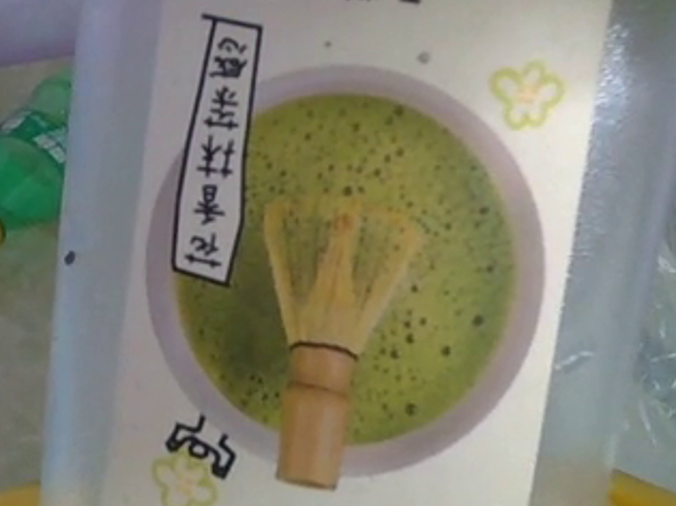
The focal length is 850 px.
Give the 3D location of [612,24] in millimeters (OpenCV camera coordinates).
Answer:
(20, -17, 63)

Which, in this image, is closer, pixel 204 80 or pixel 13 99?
pixel 204 80

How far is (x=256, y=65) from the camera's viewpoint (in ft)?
0.197

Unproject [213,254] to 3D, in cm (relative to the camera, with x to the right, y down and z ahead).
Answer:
(-0.9, 0.0, 6.2)

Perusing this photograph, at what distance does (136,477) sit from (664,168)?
0.048 meters

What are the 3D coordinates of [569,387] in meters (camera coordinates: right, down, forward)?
(0.018, 0.010, 0.067)

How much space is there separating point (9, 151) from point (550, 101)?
0.466 m

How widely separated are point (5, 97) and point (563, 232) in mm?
599

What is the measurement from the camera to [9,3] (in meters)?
0.605

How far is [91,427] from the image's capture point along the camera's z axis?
2.59 inches

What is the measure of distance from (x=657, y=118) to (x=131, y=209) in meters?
0.041

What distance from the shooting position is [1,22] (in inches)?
24.11

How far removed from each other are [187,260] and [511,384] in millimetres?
26

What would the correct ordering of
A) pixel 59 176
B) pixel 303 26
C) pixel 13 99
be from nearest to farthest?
pixel 303 26, pixel 59 176, pixel 13 99

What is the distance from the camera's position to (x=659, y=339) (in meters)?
0.390

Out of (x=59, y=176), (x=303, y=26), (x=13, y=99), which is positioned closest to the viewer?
(x=303, y=26)

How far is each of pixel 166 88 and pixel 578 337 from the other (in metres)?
0.037

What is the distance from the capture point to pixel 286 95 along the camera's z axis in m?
0.060

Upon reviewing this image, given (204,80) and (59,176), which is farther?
(59,176)

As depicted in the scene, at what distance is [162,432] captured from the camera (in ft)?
0.210

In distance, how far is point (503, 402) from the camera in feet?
0.214

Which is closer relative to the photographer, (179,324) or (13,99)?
(179,324)

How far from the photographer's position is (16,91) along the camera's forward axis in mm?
601
